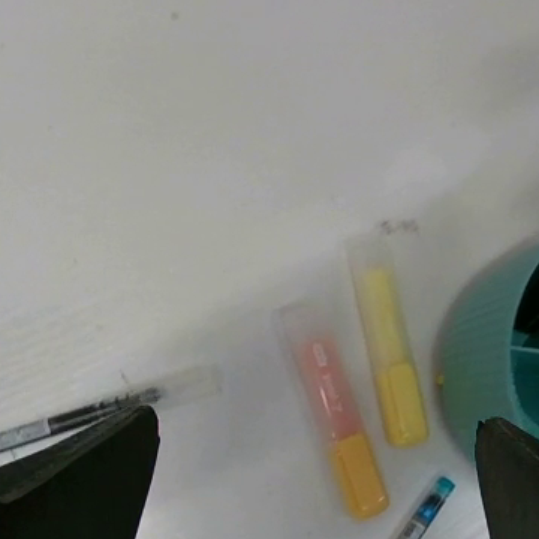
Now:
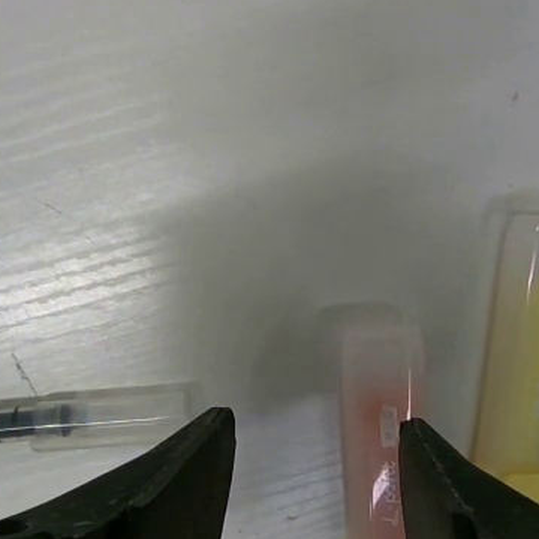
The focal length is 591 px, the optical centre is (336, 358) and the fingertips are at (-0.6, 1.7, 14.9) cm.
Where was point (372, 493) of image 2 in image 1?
[322, 395]
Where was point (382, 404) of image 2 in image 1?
[313, 344]
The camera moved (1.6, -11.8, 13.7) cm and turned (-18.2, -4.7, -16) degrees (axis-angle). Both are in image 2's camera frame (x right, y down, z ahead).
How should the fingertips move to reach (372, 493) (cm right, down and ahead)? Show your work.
Match in image 1: (322, 395)
Lens distortion: small
Without the rotation = (322, 395) rotated by (18.2, 4.7, 16) degrees = (388, 208)
Disparity in y = 208 - 493 = -285 px
Pixels from centre = 208 - 358 = -150 px
Depth = (focal length * move down - pixels from centre * move ahead) / disparity = (591 * (-11.8) - (-150) * 13.7) / (-285) = (-6973.8 - (-2055)) / (-285) = -4918.8 / (-285) = 17.3 cm
Right of the camera = (x - centre x) * depth / focal length = (372 - 336) * 17.3 / 591 = 1.1 cm
Down from the camera = (y - centre y) * depth / focal length = (493 - 358) * 17.3 / 591 = 4.0 cm
From the fingertips = (right, down, depth) - fingertips = (1.1, 4.0, 17.3) - (-0.6, 1.7, 14.9) = (1.7, 2.3, 2.4) cm
Between the fingers? no
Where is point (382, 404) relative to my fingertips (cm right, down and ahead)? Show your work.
Match in image 1: (313, 344)
Lens distortion: small
Without the rotation = (313, 344) rotated by (18.2, 4.7, 16) degrees = (394, 151)
Disparity in y = 151 - 404 = -253 px
Pixels from centre = 151 - 358 = -207 px
Depth = (focal length * move down - pixels from centre * move ahead) / disparity = (591 * (-11.8) - (-207) * 13.7) / (-253) = (-6973.8 - (-2835.9)) / (-253) = -4137.9 / (-253) = 16.4 cm
Right of the camera = (x - centre x) * depth / focal length = (382 - 336) * 16.4 / 591 = 1.3 cm
Down from the camera = (y - centre y) * depth / focal length = (404 - 358) * 16.4 / 591 = 1.3 cm
From the fingertips = (right, down, depth) - fingertips = (1.3, 1.3, 16.4) - (-0.6, 1.7, 14.9) = (1.9, -0.4, 1.5) cm
Between the fingers? maybe
